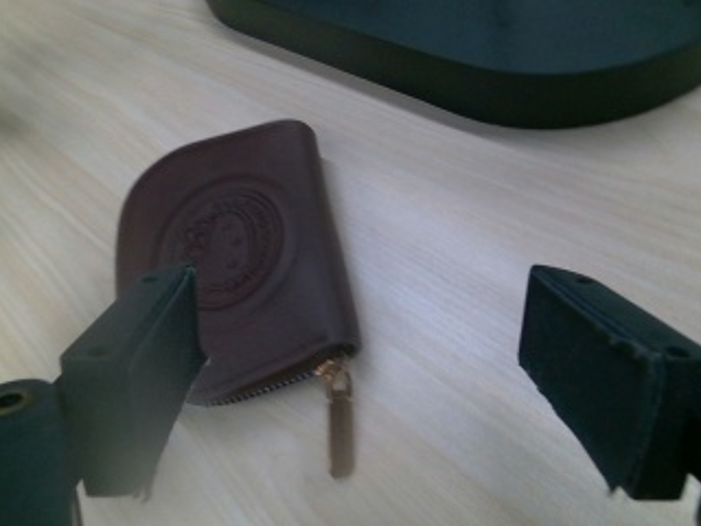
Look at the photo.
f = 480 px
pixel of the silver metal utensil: Not in this picture.
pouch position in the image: <237, 250>
